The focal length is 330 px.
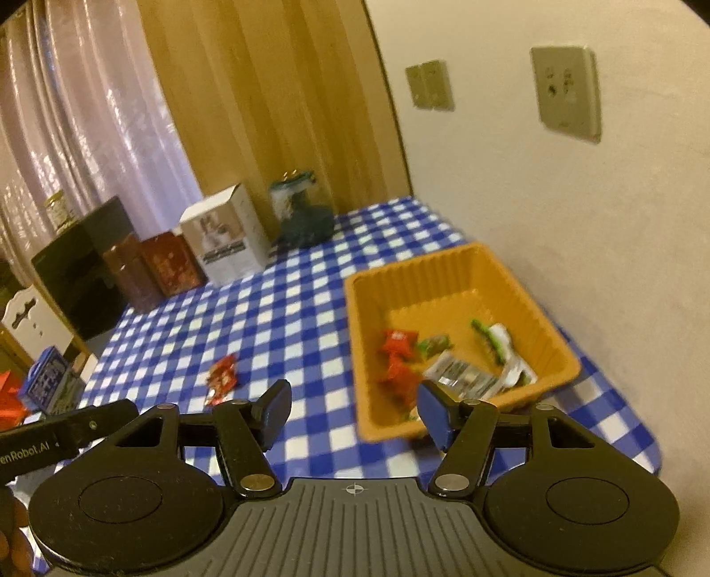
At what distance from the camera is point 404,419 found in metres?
0.333

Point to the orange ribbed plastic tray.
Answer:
(462,275)

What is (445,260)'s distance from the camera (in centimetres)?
45.8

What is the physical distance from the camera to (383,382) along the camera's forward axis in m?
0.338

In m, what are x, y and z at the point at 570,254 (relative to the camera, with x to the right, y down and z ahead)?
(0.245, -0.060, 0.315)

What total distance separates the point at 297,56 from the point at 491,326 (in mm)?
681

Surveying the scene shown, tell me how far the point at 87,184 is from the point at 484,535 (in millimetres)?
1956

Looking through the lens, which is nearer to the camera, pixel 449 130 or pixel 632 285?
pixel 632 285

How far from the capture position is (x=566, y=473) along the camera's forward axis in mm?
53

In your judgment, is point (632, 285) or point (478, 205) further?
point (478, 205)

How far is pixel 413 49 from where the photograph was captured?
0.460 m

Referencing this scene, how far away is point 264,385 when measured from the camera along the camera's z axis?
43.8cm

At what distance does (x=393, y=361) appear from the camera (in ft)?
1.172

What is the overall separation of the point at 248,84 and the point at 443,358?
2.255 ft

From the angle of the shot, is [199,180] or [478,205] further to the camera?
[199,180]

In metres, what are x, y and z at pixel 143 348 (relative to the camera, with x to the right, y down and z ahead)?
(-0.444, 0.086, 0.598)

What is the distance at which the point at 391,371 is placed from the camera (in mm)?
343

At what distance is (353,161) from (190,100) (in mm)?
423
